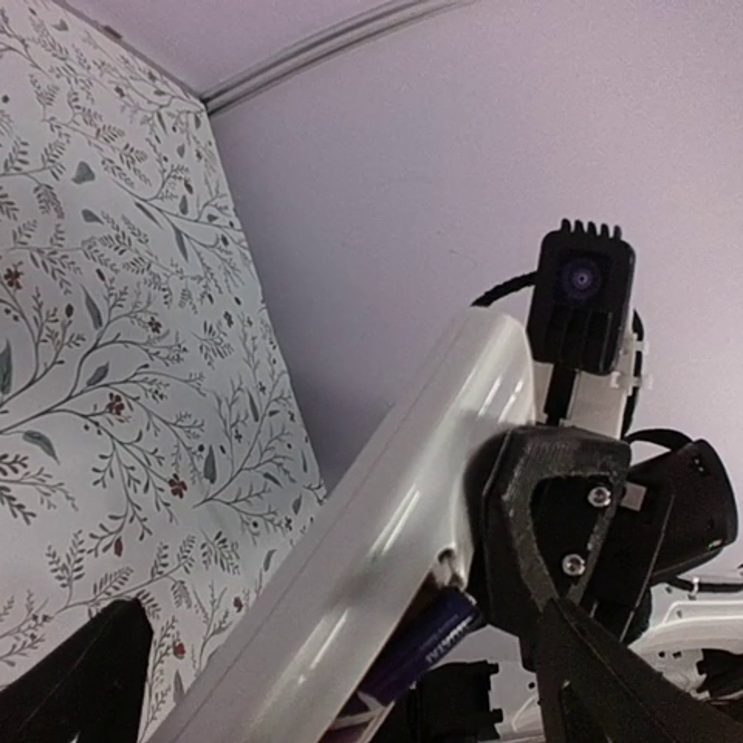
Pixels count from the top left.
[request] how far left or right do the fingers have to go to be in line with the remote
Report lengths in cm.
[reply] Right: 0.6 cm.
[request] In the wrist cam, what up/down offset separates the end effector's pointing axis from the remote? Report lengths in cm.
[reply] Up: 2.7 cm.
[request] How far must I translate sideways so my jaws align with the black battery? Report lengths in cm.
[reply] Right: 1.8 cm.
